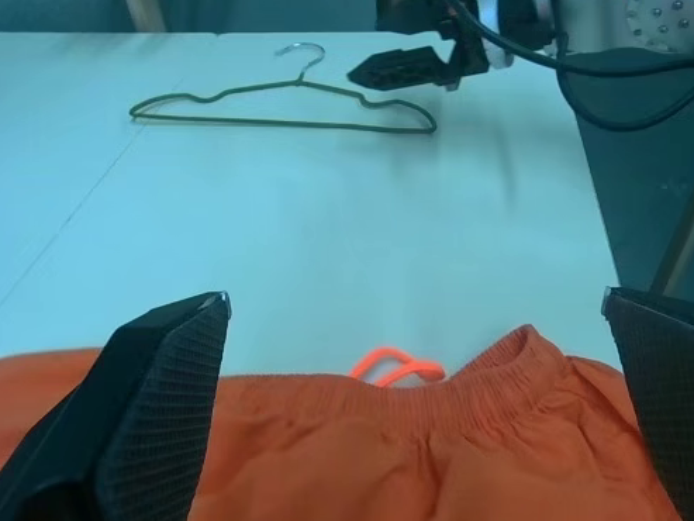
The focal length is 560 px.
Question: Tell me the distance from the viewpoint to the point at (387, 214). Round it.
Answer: 39 cm

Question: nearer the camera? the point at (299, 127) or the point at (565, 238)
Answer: the point at (565, 238)

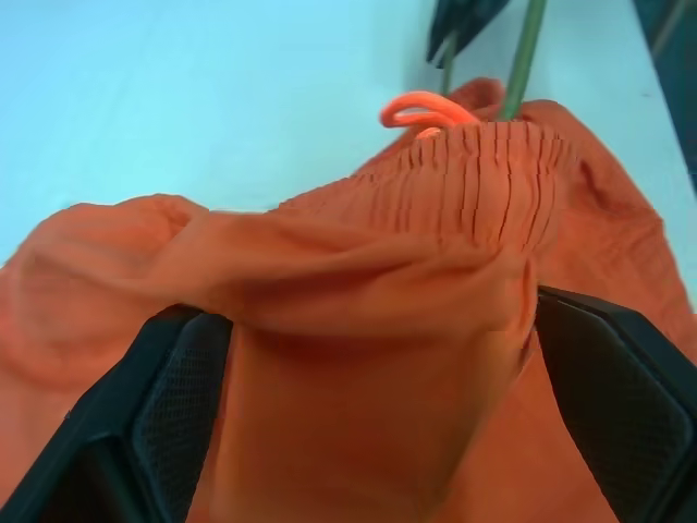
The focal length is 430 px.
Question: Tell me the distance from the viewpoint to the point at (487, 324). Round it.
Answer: 8 cm

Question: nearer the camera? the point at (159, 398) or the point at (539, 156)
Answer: the point at (159, 398)

